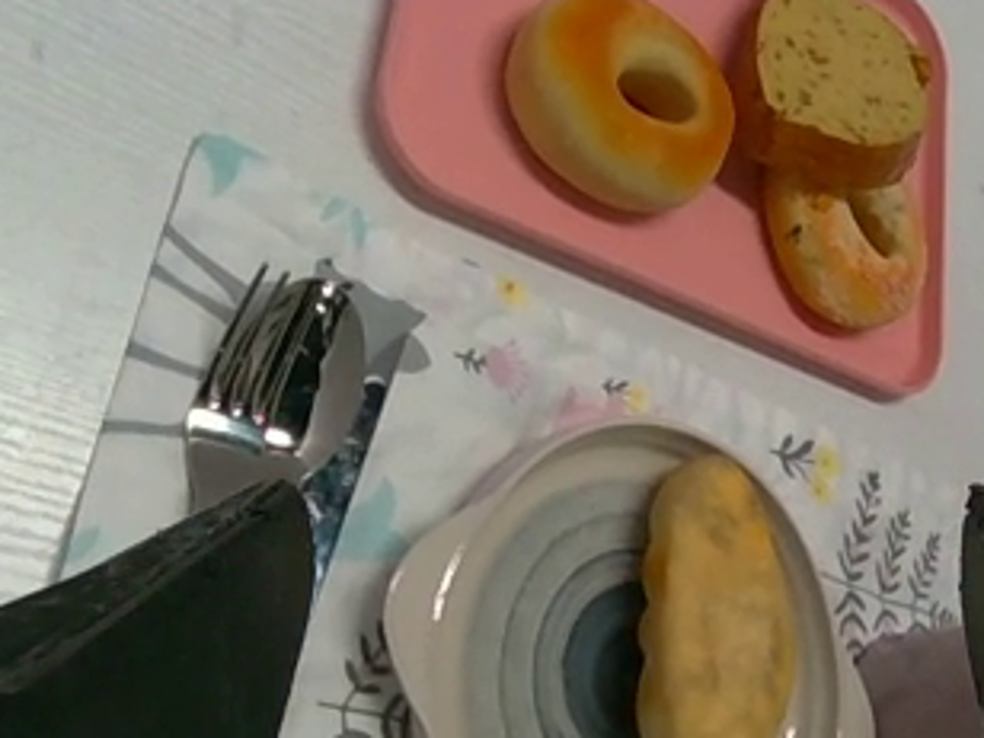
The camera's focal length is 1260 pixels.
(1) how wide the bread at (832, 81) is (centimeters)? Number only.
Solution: 8.2
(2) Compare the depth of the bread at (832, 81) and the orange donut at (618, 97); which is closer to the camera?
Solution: orange donut
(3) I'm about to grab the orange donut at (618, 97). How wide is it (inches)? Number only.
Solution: 3.6
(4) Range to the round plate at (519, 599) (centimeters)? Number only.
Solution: 42.1
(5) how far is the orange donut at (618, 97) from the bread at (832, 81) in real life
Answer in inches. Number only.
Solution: 4.6
